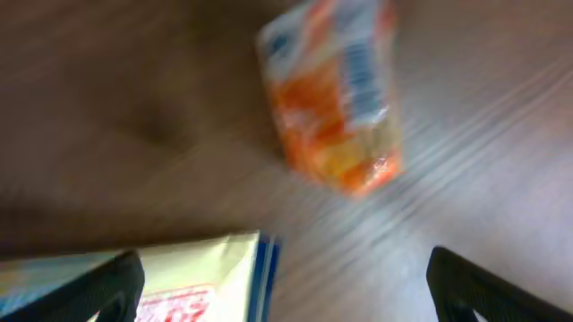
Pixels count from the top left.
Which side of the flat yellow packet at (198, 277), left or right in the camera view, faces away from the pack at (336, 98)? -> left
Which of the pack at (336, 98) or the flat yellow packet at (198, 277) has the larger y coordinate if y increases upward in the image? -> the pack
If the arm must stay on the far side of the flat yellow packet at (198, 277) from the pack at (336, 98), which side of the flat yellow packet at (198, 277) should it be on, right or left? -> left
